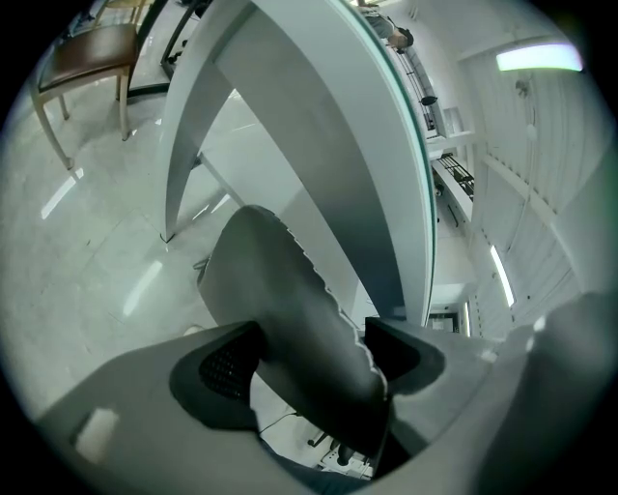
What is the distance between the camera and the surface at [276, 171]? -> 26.5 cm, roughly.
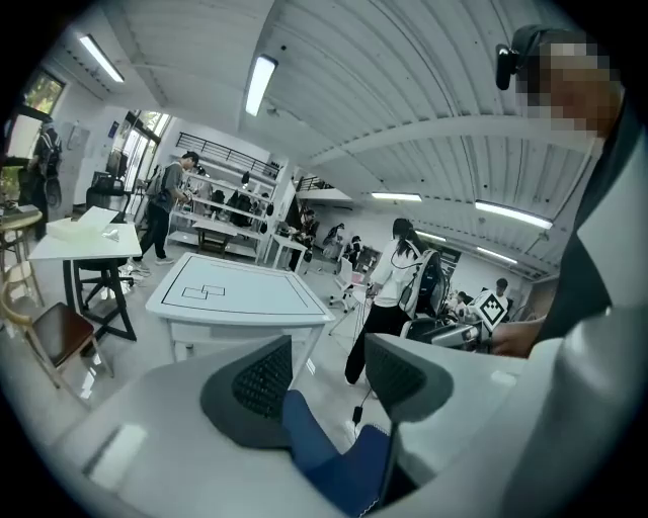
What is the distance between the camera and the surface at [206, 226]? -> 206.1 cm, roughly.
